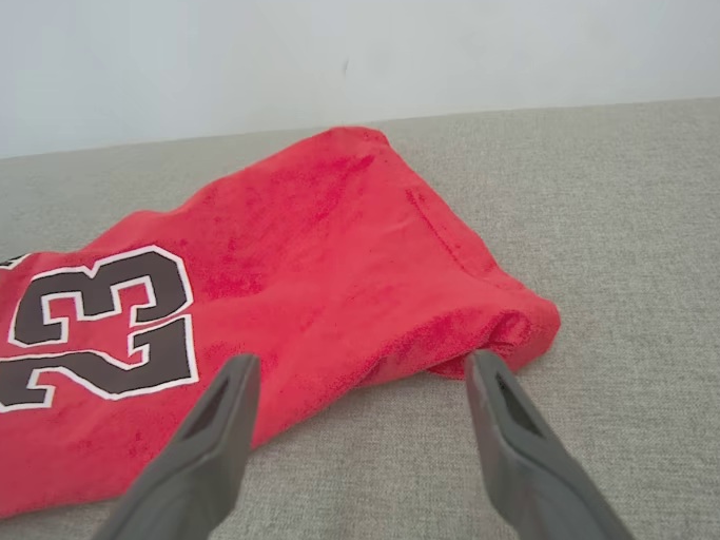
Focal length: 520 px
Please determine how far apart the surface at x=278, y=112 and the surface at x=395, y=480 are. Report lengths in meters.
0.52 meters.
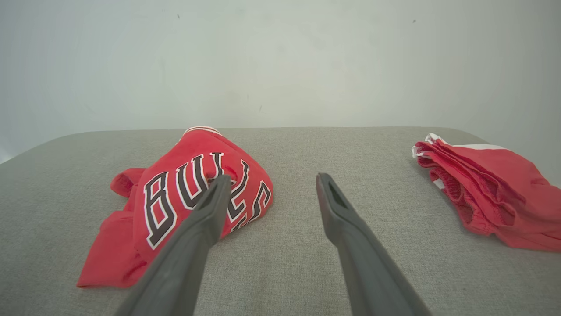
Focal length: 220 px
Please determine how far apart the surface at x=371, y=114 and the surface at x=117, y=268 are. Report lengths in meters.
0.61 meters.
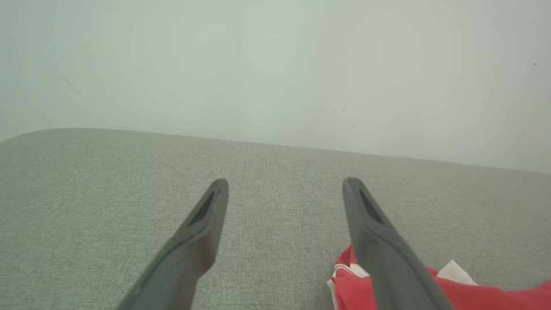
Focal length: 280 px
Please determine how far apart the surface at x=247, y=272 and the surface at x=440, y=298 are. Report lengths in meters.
0.18 meters.
